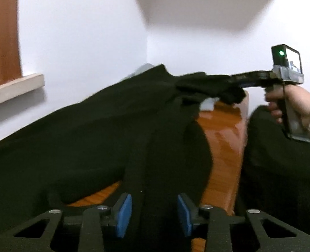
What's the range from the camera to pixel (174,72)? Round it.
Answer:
34 in
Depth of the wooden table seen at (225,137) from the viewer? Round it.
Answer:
15 in
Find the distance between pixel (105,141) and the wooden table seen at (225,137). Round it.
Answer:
8 in
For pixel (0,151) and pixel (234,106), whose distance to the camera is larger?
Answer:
pixel (234,106)
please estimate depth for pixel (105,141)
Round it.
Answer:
13 in
